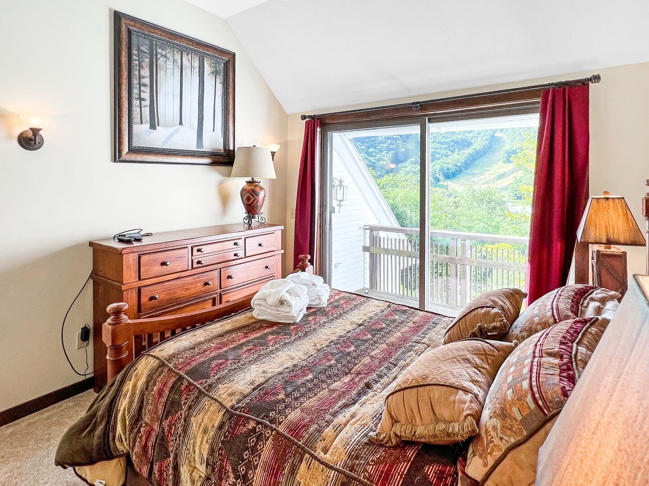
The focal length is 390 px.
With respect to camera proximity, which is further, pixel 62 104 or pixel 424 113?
pixel 424 113

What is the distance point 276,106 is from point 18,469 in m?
3.56

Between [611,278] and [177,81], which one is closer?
[611,278]

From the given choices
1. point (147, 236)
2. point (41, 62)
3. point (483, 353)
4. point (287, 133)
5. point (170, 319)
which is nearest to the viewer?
point (483, 353)

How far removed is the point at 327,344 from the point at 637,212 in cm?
228

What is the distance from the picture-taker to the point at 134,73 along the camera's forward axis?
289cm

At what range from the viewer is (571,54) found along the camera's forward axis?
8.62ft

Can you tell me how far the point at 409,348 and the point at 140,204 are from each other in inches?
92.2

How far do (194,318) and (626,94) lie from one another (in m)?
3.04

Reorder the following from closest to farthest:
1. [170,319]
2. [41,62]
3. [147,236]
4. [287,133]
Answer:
1. [170,319]
2. [41,62]
3. [147,236]
4. [287,133]

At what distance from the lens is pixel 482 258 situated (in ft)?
11.5

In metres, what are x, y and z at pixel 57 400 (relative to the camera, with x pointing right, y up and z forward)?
(-1.82, -1.07, 2.64)

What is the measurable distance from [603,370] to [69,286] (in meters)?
3.07

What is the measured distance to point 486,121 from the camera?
3186 millimetres

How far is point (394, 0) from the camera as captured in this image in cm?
277

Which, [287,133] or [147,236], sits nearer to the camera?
[147,236]

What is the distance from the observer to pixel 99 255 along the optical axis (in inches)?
105

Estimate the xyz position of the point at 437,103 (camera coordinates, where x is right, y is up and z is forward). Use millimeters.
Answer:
(947, 1174, 3264)

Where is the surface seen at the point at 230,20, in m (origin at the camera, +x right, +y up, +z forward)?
(-0.86, 2.02, 3.54)

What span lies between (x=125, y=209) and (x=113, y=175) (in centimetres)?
26

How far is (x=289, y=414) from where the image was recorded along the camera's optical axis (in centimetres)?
125

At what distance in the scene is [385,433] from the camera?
3.61 ft

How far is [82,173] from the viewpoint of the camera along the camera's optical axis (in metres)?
2.68
